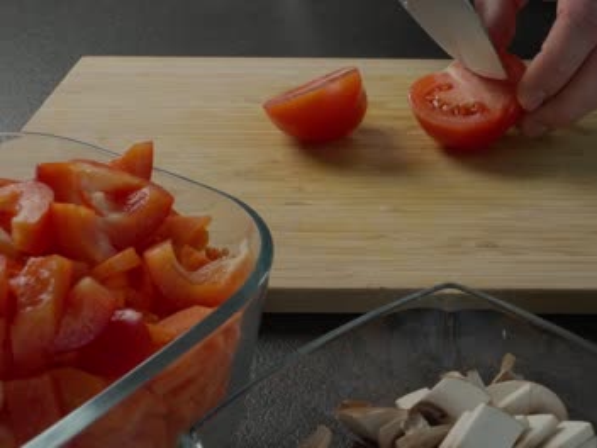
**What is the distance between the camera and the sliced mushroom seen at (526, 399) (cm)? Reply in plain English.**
The sliced mushroom seen at (526, 399) appears at a camera distance of 60.1 centimetres.

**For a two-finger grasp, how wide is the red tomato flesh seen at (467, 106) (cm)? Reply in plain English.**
The true width of the red tomato flesh seen at (467, 106) is 5.9 centimetres.

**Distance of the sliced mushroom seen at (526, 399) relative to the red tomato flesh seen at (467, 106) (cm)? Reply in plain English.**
Between the red tomato flesh seen at (467, 106) and the sliced mushroom seen at (526, 399), the distance is 35.5 centimetres.

